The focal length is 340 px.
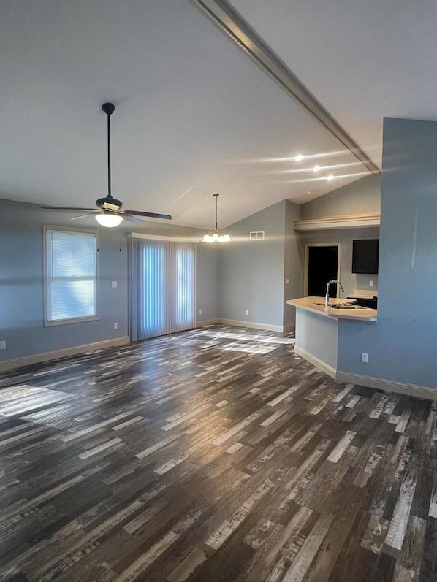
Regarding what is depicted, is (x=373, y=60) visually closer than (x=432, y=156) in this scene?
Yes

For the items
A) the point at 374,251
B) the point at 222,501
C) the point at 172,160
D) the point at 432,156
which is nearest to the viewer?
the point at 222,501

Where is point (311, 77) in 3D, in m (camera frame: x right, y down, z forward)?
(0.93, -2.15, 3.32)

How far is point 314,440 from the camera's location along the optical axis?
296cm

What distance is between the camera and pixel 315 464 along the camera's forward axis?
103 inches

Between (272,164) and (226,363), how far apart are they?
3.39 metres

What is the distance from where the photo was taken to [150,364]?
534 centimetres

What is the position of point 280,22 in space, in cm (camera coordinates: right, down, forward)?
(48, -208, 256)

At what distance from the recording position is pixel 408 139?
156 inches

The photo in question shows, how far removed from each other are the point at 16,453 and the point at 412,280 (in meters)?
4.37

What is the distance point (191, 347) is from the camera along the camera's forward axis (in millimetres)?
6467

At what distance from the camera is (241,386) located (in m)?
4.32

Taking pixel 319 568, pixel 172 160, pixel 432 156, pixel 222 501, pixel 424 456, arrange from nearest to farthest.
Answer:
1. pixel 319 568
2. pixel 222 501
3. pixel 424 456
4. pixel 432 156
5. pixel 172 160

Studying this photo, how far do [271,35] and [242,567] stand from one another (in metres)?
3.67

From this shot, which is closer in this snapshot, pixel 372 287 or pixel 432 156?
pixel 432 156

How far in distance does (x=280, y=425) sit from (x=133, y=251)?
15.6 feet

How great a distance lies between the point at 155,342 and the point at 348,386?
397 cm

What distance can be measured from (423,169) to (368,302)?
3768 mm

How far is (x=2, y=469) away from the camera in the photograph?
8.36 feet

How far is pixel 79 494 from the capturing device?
2281mm

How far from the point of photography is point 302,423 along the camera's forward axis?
327cm

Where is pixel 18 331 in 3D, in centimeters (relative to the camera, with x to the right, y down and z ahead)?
(-302, 60, 509)

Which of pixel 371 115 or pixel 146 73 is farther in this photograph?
pixel 371 115
